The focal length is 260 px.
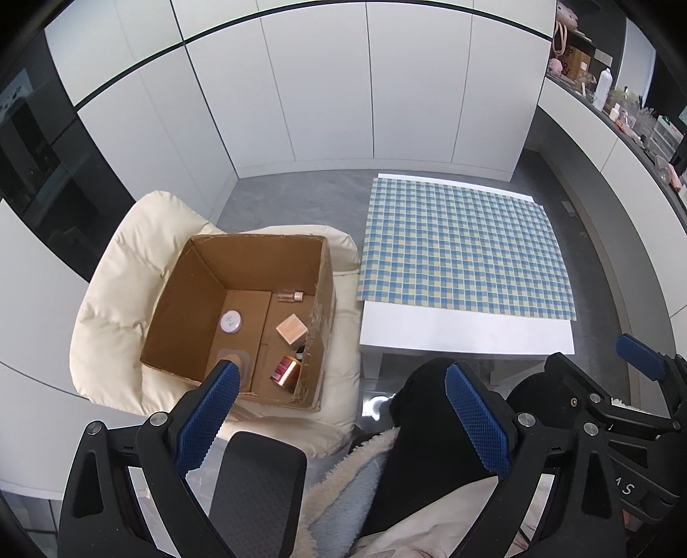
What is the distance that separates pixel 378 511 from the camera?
0.992ft

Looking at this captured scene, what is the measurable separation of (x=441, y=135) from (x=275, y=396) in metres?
1.451

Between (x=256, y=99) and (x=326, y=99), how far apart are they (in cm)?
37.5

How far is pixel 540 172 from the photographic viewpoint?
143.0cm

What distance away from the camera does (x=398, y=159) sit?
139.1cm

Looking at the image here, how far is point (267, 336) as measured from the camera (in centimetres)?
58.8

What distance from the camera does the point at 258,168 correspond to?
1.498 metres

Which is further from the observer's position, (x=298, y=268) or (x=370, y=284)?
(x=370, y=284)

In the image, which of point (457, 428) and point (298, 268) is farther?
point (298, 268)

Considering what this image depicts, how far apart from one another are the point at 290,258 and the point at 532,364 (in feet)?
2.297

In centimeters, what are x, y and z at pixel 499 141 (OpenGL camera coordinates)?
(89.7, 86.3, -113.4)

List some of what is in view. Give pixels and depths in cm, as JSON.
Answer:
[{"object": "cushion", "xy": [116, 275], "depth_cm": 41.0}, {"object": "box", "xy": [193, 296], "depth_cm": 51.0}]

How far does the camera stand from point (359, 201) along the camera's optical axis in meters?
1.344

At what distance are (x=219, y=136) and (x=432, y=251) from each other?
4.632 ft

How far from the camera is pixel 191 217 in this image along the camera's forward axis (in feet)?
1.823

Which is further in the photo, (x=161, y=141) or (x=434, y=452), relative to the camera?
(x=161, y=141)

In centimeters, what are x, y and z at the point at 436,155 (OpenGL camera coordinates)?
(54.8, 79.3, -131.8)

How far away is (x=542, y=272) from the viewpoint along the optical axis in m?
0.562
